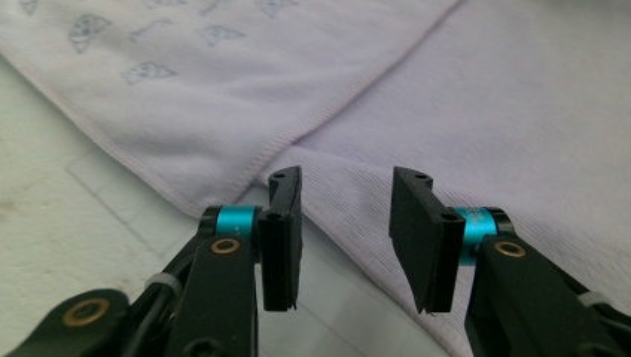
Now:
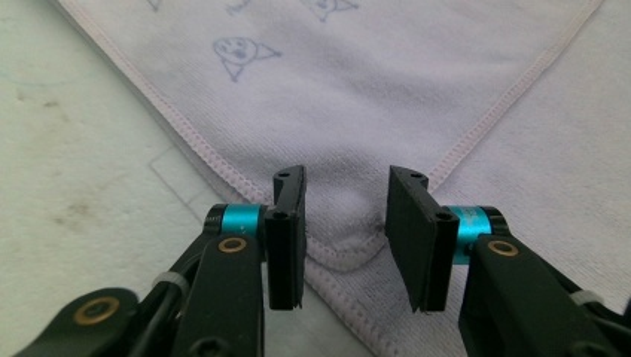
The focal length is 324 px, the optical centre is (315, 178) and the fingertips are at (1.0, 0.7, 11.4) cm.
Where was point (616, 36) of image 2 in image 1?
[455, 42]
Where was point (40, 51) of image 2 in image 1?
out of view
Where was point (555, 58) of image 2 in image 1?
[399, 59]
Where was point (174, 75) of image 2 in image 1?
[93, 98]
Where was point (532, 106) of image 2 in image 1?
[376, 97]
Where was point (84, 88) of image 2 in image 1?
[15, 115]
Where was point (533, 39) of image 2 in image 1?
[382, 47]
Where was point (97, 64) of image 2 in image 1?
[28, 96]
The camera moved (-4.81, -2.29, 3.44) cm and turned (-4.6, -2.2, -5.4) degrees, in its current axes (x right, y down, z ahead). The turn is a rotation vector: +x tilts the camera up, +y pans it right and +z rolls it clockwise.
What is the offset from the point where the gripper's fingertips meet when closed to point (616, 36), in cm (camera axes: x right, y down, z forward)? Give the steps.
Match in image 1: (455, 42)
Lens distortion: small
Corrected for the turn = (455, 42) rotated by (4.6, 2.2, 5.4) degrees = (490, 23)
Shift in x = 490 − 616 = -126 px
Pixels from centre = 490 − 315 = 175 px
Depth = (focal length × move right − pixels from centre × move ahead) / shift = (324 × (-4.81) − 175 × 3.44) / (-126) = (-1558.44 − 602) / (-126) = -2160.44 / (-126) = 17.1 cm
Right of the camera ≈ 16.0 cm
Down from the camera ≈ -7.6 cm
From the fingertips = (right, down, depth) − fingertips = (16.0, -7.6, 17.1) − (1.0, 0.7, 11.4) = (15.0, -8.3, 5.7) cm
If I closed now, would that point be between the fingertips? no
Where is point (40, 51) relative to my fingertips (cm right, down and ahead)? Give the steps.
Match in image 1: out of view, so can't triangulate
Depth ≈ 14.7 cm
Right of the camera = (x − centre x) × depth / focal length = (40 − 315) × 14.7 / 324 = -12.5 cm
Down from the camera = (y − centre y) × depth / focal length = (51 − 178) × 14.7 / 324 = -5.8 cm
From the fingertips = (right, down, depth) − fingertips = (-12.5, -5.8, 14.7) − (1.0, 0.7, 11.4) = (-13.5, -6.5, 3.3) cm
If I closed now, would that point be between the fingertips? no
